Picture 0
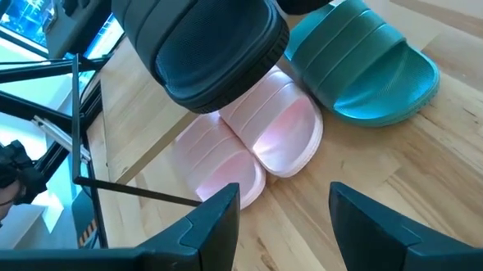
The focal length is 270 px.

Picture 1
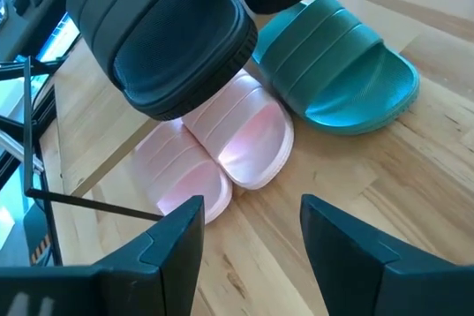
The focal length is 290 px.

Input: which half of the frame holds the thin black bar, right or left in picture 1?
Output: Left.
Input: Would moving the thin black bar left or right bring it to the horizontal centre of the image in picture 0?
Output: Right.
